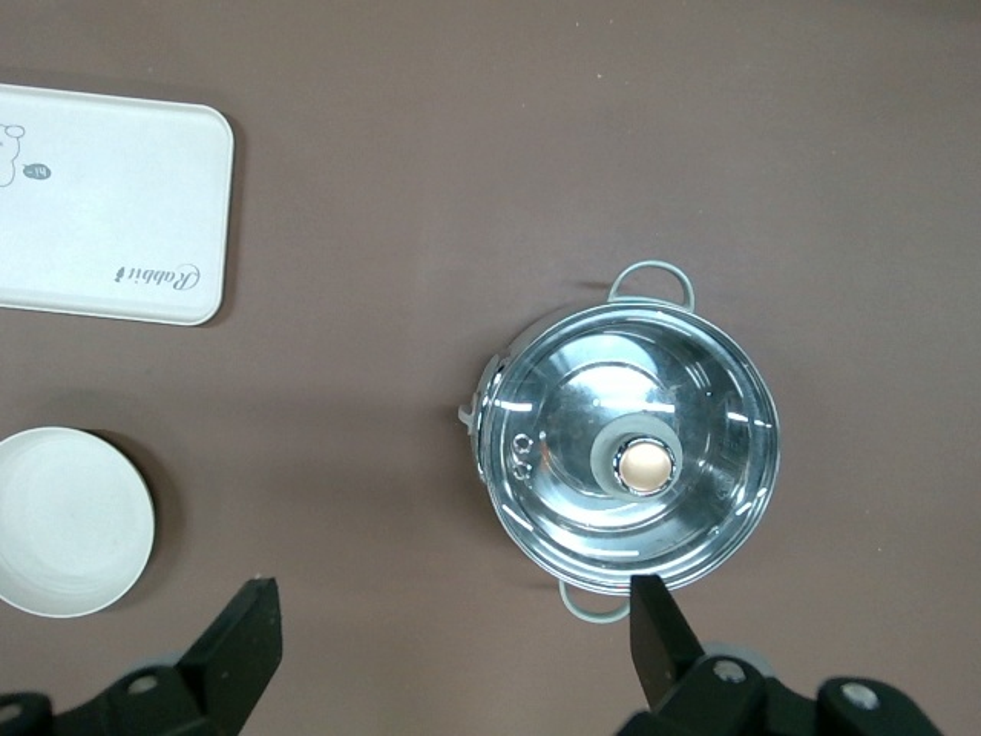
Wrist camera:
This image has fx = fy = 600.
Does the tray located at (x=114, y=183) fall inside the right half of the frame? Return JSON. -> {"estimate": "no"}
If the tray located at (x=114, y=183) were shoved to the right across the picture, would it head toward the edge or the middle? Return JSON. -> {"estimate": "the middle"}
